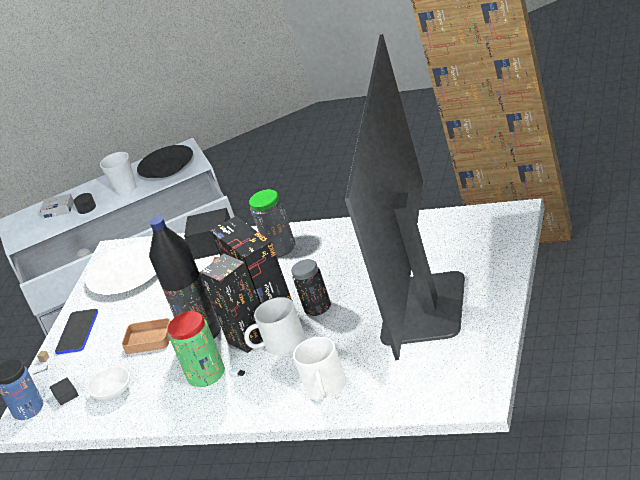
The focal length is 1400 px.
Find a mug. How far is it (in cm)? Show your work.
Position in the image: (277, 327)
Edge pixels: (262, 303), (281, 355)
Apparent size = √((281 − 262)² + (355 − 303)²) = 55 px
True size ≈ 11.9 cm
Distance = focal length × true size ÷ apparent size = 1400 × 11.9 ÷ 55 = 302.9 cm
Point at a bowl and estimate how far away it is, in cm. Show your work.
Position in the image: (109, 383)
Edge pixels: (88, 383), (128, 383)
Apparent size = 128 − 88 = 40 px
True size ≈ 8.7 cm
Distance = focal length × true size ÷ apparent size = 1400 × 8.7 ÷ 40 = 304.5 cm
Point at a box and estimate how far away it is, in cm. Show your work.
Position in the image: (232, 299)
Edge pixels: (215, 311), (256, 295)
Apparent size = √((256 − 215)² + (311 − 295)²) = 44 px
True size ≈ 9.8 cm
Distance = focal length × true size ÷ apparent size = 1400 × 9.8 ÷ 44 = 311.8 cm
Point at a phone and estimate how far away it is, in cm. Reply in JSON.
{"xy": [76, 331], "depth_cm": 323.1}
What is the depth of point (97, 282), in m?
3.373
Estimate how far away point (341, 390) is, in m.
2.818
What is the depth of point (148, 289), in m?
3.308
